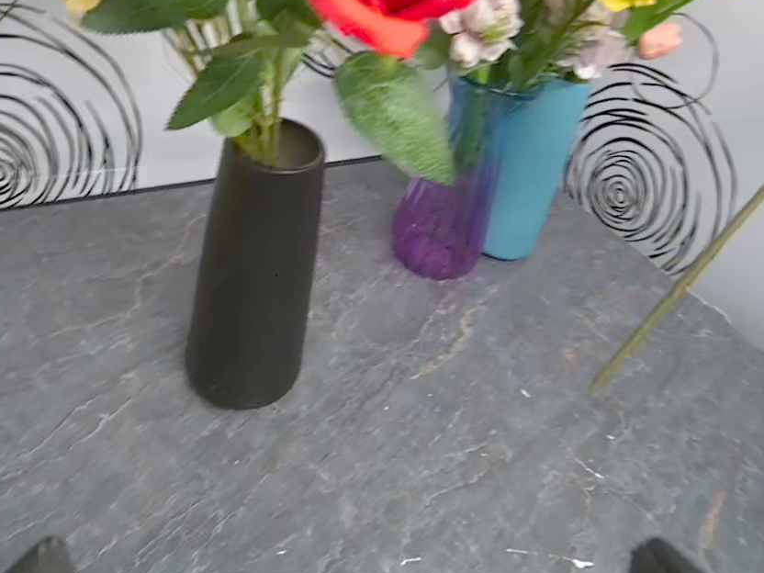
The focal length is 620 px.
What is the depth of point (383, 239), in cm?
73.0
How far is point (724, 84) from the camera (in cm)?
77.7
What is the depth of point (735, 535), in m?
0.513
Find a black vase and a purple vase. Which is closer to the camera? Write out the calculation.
Black vase: pixel (259, 251), depth ≈ 42.2 cm
Purple vase: pixel (443, 212), depth ≈ 66.0 cm
Comparison: 42.2 < 66.0
Answer: black vase
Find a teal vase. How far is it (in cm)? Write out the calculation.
Position in the image: (534, 136)
Edge pixels: (494, 258), (552, 81)
Span in pixels = √((552 − 494)² + (258 − 81)²) = 186 px
Real span ≈ 21.0 cm
Depth = focal length × real span / span in pixels = 620 × 21.0 / 186 = 70.0 cm
